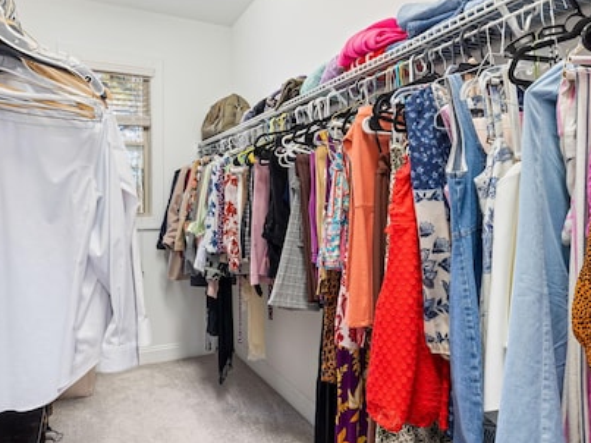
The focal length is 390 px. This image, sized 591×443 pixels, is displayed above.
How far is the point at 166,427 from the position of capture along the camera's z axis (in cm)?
220

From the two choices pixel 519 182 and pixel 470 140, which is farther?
pixel 470 140

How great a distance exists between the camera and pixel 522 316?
2.26 ft

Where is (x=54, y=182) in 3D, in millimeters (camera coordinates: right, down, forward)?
(-621, -100, 956)

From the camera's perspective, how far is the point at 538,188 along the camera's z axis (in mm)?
710

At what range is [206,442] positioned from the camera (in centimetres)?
206

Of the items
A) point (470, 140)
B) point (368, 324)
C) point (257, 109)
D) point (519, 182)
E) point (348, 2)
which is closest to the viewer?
point (519, 182)

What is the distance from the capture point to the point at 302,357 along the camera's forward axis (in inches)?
94.6

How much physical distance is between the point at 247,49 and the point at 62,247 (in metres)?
2.63

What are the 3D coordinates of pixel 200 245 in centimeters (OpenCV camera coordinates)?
(-58, 14, 230)

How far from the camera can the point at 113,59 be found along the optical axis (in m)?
2.99

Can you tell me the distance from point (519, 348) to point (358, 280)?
1.47 ft

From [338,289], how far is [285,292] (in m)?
0.23

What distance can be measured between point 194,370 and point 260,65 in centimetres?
240

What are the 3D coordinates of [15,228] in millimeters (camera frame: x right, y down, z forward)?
(-691, 16, 910)

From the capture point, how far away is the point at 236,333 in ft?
10.4

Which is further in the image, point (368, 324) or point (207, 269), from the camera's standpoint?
point (207, 269)

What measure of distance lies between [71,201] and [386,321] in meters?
0.85

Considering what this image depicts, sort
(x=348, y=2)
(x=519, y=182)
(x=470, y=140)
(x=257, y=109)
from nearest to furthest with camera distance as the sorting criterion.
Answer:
(x=519, y=182) < (x=470, y=140) < (x=348, y=2) < (x=257, y=109)

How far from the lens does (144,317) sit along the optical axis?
3.68ft

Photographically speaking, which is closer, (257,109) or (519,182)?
(519,182)

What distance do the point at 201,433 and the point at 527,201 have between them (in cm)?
207

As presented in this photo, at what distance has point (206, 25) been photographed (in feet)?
11.0
